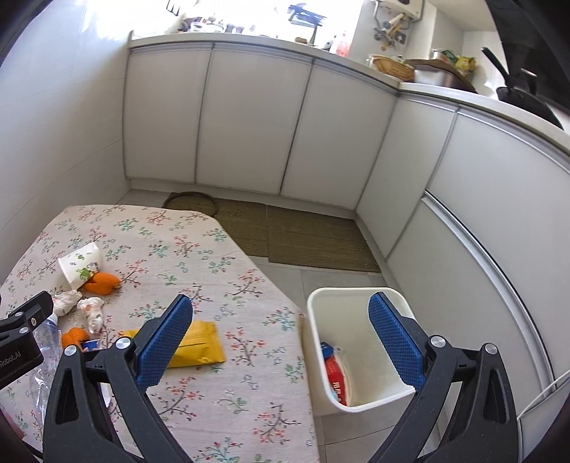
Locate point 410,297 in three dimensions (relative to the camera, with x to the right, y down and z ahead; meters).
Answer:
(0.426, 0.203, 0.613)

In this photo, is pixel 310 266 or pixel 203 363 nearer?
pixel 203 363

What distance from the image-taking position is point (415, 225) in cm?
64.1

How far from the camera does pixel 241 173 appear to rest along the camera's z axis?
0.948m

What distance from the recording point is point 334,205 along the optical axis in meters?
1.080

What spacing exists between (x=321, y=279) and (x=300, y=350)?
507 millimetres

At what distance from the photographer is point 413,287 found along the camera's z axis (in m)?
0.612

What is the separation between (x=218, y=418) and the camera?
0.583ft

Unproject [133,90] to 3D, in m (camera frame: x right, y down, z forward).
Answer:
(-0.639, -0.632, 0.640)

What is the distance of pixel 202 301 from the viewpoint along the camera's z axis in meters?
0.307

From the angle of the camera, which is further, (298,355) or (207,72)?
(207,72)

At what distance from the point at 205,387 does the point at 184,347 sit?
0.056 meters

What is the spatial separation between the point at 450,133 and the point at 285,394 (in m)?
0.772

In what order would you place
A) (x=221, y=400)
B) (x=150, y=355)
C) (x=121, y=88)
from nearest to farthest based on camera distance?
(x=150, y=355), (x=221, y=400), (x=121, y=88)

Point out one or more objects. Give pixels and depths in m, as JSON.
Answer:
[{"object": "yellow packet", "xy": [203, 347], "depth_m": 0.234}, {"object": "red-and-white wrapper", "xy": [337, 378], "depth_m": 0.419}]

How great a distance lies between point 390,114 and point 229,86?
69.9cm

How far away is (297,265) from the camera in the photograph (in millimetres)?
801

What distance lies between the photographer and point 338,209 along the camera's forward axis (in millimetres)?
1111
